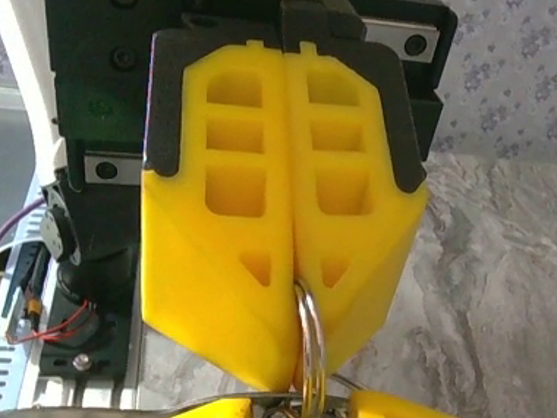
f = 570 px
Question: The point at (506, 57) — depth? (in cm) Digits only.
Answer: 78

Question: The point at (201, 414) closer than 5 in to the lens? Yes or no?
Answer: Yes.

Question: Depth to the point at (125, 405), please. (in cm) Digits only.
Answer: 47

